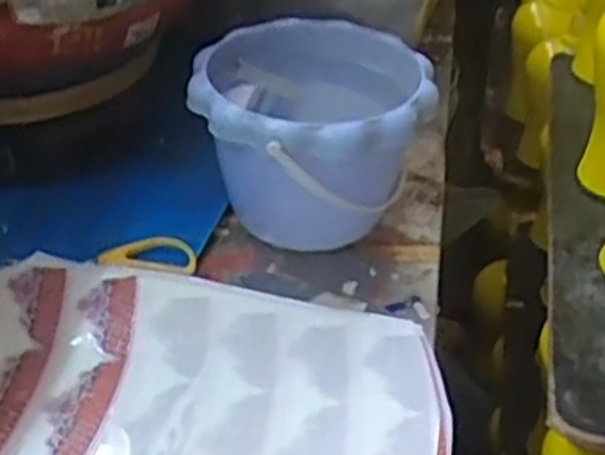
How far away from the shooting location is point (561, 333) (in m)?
0.677

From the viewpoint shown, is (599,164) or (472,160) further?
(472,160)

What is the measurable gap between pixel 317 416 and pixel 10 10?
0.289 m

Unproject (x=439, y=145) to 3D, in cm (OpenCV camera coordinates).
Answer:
(11.3, -6.8, 75.7)

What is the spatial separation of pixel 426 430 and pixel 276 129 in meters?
0.191

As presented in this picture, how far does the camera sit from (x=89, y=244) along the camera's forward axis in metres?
0.625

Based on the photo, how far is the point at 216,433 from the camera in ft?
1.638

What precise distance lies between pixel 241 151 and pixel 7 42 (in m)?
0.152

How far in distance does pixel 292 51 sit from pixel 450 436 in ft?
1.030

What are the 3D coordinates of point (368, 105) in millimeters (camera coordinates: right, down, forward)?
(48, -89, 675)

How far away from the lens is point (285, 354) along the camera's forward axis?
545mm

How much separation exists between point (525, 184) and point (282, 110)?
0.688 m

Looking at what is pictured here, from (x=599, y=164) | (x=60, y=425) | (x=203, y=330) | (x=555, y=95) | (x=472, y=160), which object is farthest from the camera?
(x=472, y=160)

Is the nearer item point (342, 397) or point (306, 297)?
point (342, 397)

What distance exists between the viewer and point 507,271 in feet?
3.926

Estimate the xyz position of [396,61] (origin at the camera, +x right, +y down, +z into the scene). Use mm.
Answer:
(65, -115, 637)

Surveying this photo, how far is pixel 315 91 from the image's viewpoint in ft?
2.305

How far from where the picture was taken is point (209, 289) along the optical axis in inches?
22.46

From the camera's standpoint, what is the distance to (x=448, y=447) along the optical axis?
502 millimetres

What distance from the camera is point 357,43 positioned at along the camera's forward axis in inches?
25.97

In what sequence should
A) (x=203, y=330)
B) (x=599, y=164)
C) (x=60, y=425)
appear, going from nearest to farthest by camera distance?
(x=60, y=425) < (x=203, y=330) < (x=599, y=164)

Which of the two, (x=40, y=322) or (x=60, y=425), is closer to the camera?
(x=60, y=425)
